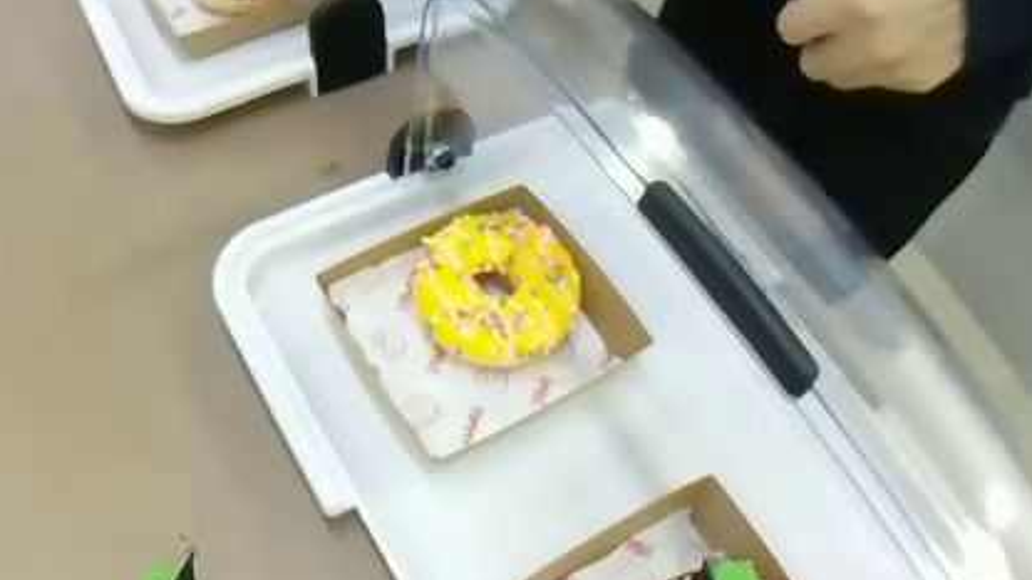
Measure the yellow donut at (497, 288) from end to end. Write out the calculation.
Physical size: about 9.1 cm
Opposite edges: (415, 288), (579, 288)
Size in pixels = 579 - 415 = 164 px
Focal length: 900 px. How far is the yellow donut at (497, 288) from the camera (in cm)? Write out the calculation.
Depth = focal length * physical size / size in pixels = 900 * 9.1 / 164 = 49.9 cm
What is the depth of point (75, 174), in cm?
56.5
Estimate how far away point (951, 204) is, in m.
1.727
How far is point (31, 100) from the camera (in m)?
0.599
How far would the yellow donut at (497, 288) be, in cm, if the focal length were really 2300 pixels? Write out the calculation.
Depth = focal length * physical size / size in pixels = 2300 * 9.1 / 164 = 127.6 cm
